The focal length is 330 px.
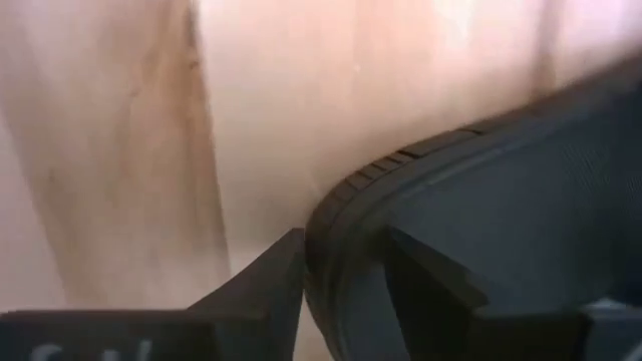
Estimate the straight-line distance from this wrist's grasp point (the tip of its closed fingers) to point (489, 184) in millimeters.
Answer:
55

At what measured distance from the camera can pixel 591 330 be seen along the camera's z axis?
0.036 metres

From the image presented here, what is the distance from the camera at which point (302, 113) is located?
9.6 centimetres

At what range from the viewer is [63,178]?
78 mm

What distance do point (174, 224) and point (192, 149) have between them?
0.022 meters

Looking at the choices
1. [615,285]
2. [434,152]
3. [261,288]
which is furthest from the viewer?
[615,285]

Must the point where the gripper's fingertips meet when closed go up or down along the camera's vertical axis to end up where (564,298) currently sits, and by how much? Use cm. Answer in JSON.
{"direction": "down", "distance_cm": 3.8}

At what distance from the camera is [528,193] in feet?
0.419

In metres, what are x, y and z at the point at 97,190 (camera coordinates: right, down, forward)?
(-0.056, 0.002, 0.082)

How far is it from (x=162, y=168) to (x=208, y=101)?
0.022m

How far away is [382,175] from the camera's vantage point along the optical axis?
0.104 meters

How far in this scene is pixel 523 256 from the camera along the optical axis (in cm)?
13.7

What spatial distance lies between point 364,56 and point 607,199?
0.451ft

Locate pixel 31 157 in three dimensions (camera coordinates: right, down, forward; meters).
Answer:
(-0.067, -0.006, 0.075)

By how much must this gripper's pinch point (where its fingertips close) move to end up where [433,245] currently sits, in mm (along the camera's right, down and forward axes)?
(30, 4, 5)

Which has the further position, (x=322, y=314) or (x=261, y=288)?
(x=322, y=314)

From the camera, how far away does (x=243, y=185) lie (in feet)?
0.312

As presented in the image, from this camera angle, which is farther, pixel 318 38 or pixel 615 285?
pixel 615 285

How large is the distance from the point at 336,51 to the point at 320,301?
77mm

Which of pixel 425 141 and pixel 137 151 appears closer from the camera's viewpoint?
pixel 137 151

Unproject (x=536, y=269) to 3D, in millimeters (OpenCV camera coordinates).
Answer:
(96, 39, 142)

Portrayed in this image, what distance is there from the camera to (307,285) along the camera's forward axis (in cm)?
10.7

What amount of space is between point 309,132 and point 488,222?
78 mm

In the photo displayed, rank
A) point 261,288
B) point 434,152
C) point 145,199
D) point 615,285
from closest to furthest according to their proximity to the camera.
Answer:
1. point 261,288
2. point 145,199
3. point 434,152
4. point 615,285

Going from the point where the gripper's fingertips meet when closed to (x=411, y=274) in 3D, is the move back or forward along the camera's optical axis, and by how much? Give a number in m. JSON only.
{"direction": "back", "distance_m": 0.027}

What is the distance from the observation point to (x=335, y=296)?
0.325 ft

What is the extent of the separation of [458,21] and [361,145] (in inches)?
2.11
